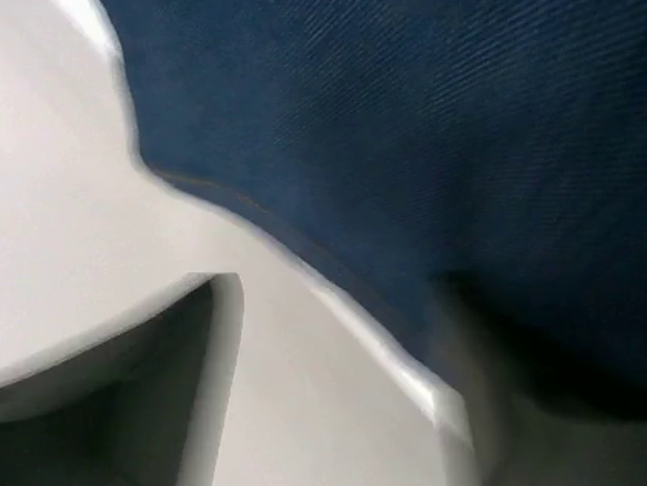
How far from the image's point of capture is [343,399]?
298 millimetres

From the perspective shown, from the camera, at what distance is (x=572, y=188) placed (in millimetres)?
87

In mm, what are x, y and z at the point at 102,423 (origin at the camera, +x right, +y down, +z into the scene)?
(-27, 22, 76)

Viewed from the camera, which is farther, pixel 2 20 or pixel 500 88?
pixel 2 20

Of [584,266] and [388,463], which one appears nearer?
[584,266]

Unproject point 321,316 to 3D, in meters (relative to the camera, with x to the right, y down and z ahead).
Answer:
(0.000, 0.036, 0.297)

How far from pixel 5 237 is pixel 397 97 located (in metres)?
0.21

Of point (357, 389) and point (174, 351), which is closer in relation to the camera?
point (174, 351)

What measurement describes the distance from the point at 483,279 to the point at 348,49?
0.163 feet

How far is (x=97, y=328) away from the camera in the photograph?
0.851ft

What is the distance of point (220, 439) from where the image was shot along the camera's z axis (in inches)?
10.78

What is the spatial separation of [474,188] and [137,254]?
0.653 ft

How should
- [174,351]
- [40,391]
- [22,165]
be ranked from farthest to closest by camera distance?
[22,165] → [174,351] → [40,391]

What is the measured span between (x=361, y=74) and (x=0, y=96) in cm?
21.2

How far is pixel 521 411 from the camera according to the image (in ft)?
0.23

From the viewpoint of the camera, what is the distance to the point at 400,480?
30.5cm

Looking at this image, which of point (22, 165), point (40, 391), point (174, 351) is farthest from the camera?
point (22, 165)

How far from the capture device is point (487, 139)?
0.303 ft

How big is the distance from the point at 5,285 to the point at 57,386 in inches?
7.54

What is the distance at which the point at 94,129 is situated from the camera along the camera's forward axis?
0.879 feet

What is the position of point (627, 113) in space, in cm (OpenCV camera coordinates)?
(3.9, -1.7, 7.5)

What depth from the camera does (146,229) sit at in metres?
0.27
